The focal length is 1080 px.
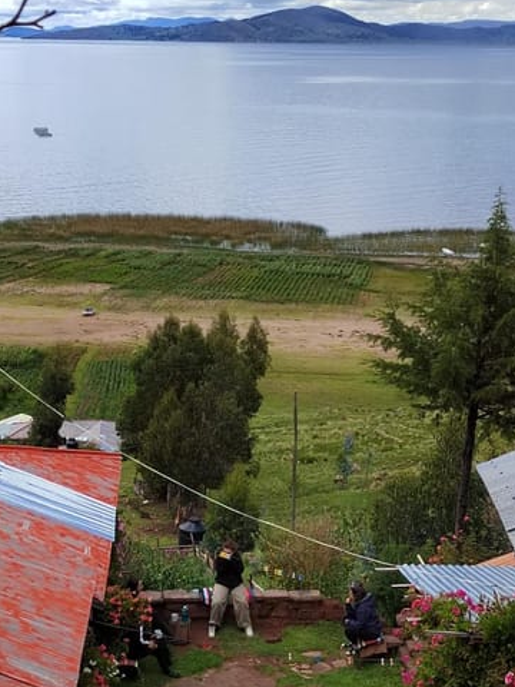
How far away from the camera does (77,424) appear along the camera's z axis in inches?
1225

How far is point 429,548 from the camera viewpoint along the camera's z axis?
1633 centimetres

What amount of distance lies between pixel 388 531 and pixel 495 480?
37.6 feet

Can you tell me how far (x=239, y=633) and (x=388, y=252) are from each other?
64158 mm

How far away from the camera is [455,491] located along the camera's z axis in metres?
19.3

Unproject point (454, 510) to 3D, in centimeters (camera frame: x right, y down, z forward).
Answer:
(346, 293, 1903)

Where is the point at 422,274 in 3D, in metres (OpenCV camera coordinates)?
(10.31, -4.32, 67.83)

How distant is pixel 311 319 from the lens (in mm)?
55398

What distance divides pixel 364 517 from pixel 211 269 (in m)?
47.4

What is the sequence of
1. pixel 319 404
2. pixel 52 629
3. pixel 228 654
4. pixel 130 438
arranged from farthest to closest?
pixel 319 404
pixel 130 438
pixel 228 654
pixel 52 629

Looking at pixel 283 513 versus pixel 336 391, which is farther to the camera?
pixel 336 391

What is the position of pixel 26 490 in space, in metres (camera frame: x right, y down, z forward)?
(-2.71, 1.72, 12.57)

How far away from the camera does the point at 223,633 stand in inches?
522

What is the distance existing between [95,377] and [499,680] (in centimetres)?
3681

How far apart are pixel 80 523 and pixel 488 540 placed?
25.2 feet

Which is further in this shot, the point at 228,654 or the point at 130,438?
the point at 130,438

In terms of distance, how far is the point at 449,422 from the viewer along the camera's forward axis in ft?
67.2

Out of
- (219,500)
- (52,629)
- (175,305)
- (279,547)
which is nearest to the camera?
(52,629)

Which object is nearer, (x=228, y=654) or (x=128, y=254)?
(x=228, y=654)

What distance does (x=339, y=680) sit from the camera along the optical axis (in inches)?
469

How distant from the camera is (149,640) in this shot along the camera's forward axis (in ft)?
39.4

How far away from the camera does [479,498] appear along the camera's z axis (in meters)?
19.1

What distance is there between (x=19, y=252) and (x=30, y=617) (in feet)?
214
